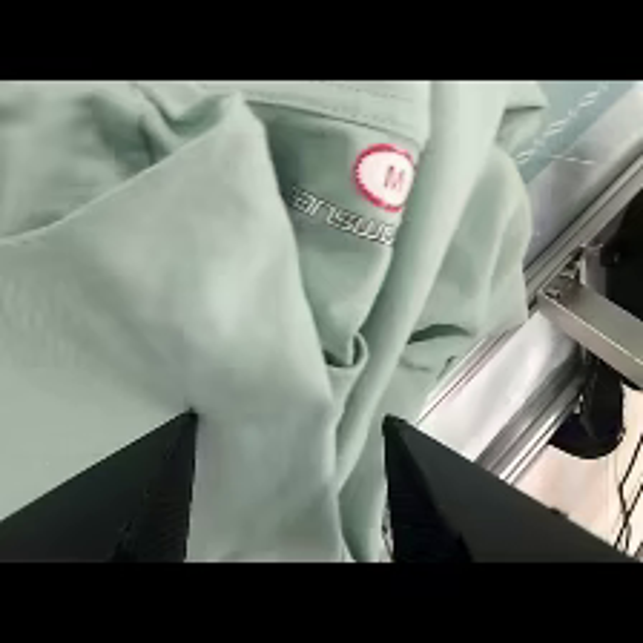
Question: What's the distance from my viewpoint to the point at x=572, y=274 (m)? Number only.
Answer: 0.490

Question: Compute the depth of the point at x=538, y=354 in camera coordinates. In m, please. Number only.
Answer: 0.502

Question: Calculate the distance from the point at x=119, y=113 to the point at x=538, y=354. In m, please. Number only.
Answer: 0.367

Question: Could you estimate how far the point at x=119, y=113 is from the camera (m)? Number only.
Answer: 0.235

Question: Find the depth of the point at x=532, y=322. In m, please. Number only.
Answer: 0.482

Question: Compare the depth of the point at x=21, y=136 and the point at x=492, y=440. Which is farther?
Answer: point at x=492, y=440

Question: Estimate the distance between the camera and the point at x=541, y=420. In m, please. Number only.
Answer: 0.533

